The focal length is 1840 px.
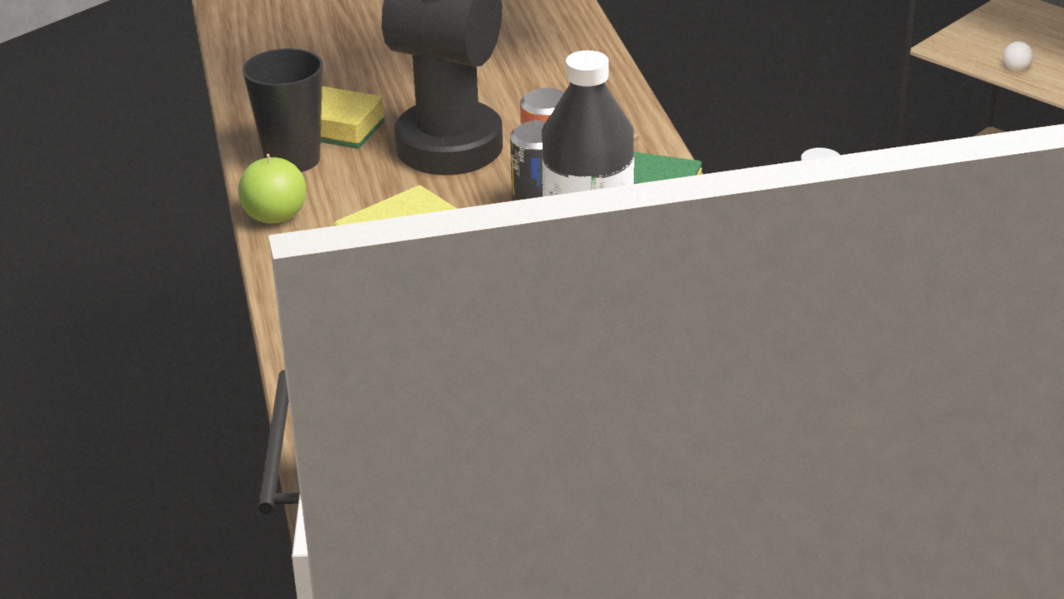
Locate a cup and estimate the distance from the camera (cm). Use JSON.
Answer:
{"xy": [287, 104], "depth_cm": 193.4}

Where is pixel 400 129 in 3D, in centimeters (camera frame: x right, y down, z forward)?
(-14.3, -18.4, 199.7)

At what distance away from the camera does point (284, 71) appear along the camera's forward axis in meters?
1.997

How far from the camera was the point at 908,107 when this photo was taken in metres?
3.634

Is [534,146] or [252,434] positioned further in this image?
[252,434]

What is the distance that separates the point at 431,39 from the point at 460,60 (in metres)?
0.038

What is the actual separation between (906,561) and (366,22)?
4.711 feet

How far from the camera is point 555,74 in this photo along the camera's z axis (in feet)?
7.121

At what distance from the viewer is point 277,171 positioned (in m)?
1.874

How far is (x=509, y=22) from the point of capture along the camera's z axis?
2287mm

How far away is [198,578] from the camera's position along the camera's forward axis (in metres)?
2.559

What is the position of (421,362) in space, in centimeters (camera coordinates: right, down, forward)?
(-5.2, 2.9, 86.1)

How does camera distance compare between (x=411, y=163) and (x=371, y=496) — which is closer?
(x=371, y=496)

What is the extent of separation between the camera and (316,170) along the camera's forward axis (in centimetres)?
199.6

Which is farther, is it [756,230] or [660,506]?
[660,506]

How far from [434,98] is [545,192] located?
60.5 cm

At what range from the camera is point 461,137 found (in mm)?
1979

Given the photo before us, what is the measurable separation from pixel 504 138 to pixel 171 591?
89.3cm
